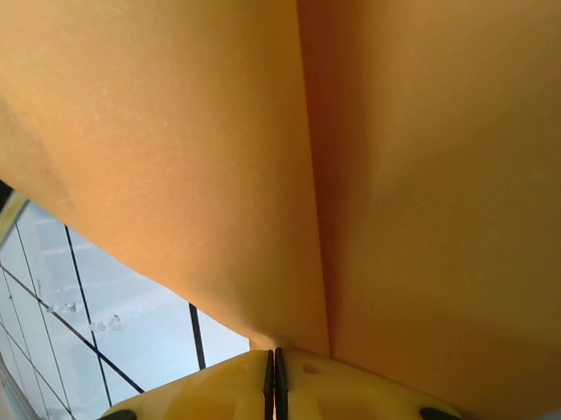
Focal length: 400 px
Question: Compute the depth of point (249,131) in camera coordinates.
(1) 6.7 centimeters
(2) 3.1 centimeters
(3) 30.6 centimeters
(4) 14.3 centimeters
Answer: 1

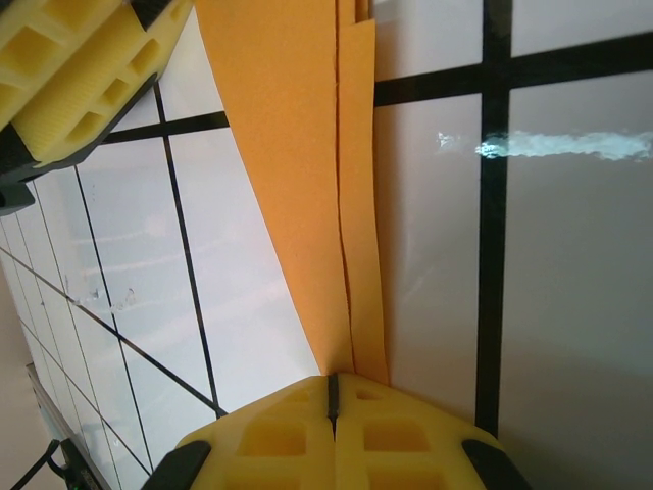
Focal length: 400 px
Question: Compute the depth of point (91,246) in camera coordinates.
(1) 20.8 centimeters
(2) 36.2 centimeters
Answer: 1

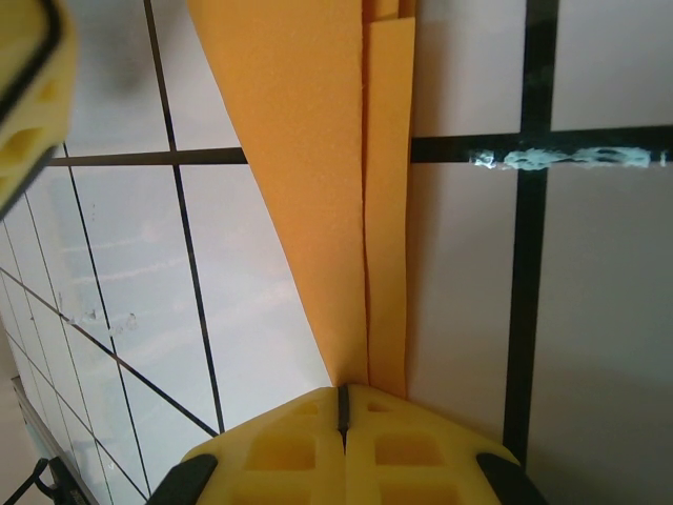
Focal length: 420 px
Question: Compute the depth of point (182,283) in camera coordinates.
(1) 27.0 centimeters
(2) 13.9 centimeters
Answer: 2

